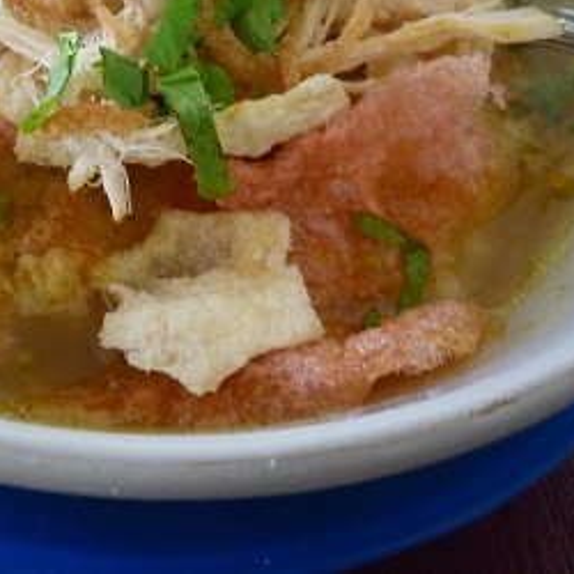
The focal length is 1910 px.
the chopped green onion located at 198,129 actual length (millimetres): 18
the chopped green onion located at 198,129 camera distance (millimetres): 257
